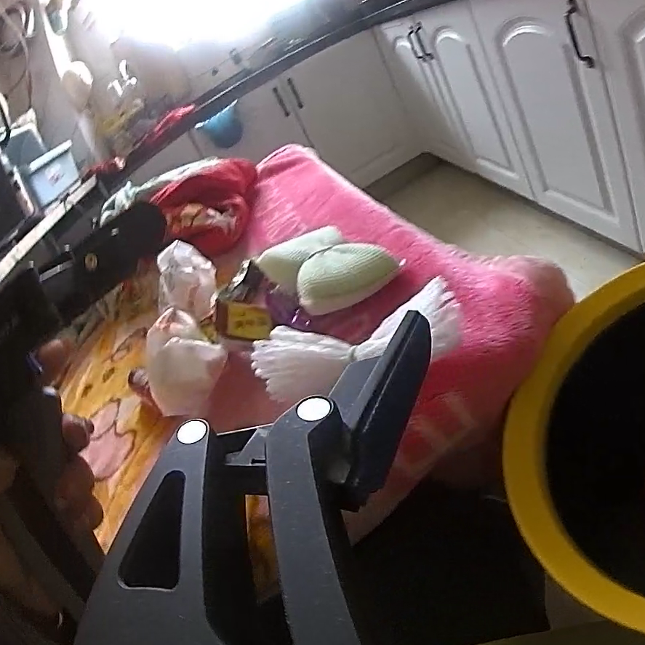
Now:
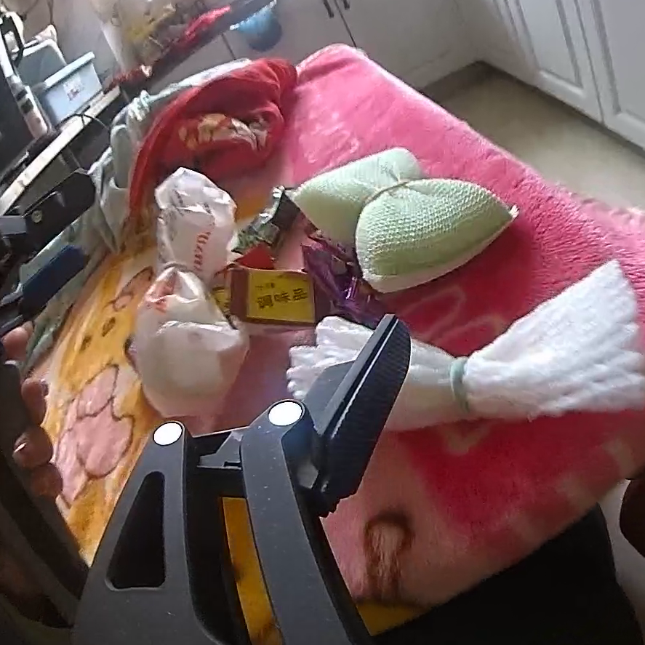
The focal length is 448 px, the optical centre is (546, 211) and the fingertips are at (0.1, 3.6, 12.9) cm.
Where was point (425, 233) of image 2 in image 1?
[340, 277]
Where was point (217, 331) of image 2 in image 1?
[206, 345]
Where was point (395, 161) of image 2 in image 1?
[326, 234]
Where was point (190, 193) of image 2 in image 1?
[182, 259]
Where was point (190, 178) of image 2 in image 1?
[182, 249]
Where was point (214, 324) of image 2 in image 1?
[204, 341]
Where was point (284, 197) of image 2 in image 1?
[251, 265]
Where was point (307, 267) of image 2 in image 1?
[268, 306]
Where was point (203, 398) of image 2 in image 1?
[196, 395]
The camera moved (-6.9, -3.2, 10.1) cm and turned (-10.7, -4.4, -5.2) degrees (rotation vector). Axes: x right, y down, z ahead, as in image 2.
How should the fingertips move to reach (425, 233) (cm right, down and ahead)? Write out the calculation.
Same point in image 1: (340, 277)
Lens distortion: too large to triangulate
Depth ≈ 20.1 cm
Right of the camera ≈ -5.6 cm
Down from the camera ≈ 1.0 cm
Offset = (right, down, depth) − fingertips = (-5.6, 1.0, 20.1) − (0.1, 3.6, 12.9) = (-5.7, -2.6, 7.2) cm
Between the fingers? no
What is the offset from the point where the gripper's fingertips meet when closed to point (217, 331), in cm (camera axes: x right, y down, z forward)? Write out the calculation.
Same point in image 1: (206, 345)
Lens distortion: too large to triangulate
Depth ≈ 17.2 cm
Right of the camera ≈ -16.3 cm
Down from the camera ≈ 6.0 cm
Offset = (right, down, depth) − fingertips = (-16.3, 6.0, 17.2) − (0.1, 3.6, 12.9) = (-16.4, 2.4, 4.3) cm
Between the fingers? no
